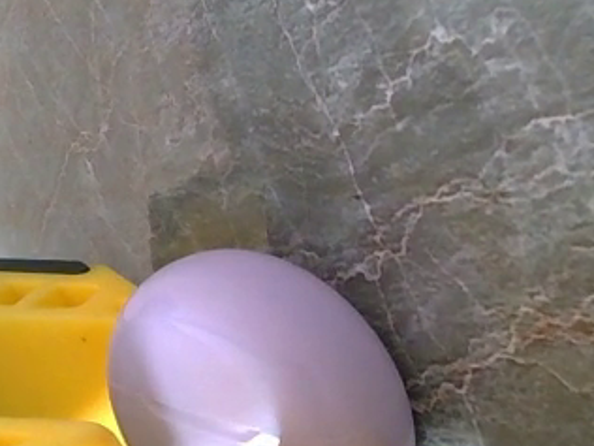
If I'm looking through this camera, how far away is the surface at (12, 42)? 17.2 centimetres
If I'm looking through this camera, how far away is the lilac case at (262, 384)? 9.3 centimetres
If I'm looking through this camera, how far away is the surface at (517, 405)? 8.9 centimetres
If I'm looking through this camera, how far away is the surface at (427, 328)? 9.7 centimetres
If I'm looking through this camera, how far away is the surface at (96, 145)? 15.4 centimetres
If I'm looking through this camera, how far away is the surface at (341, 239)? 10.5 centimetres
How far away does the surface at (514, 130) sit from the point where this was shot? 7.8 centimetres
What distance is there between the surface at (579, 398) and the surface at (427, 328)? 2.2 centimetres
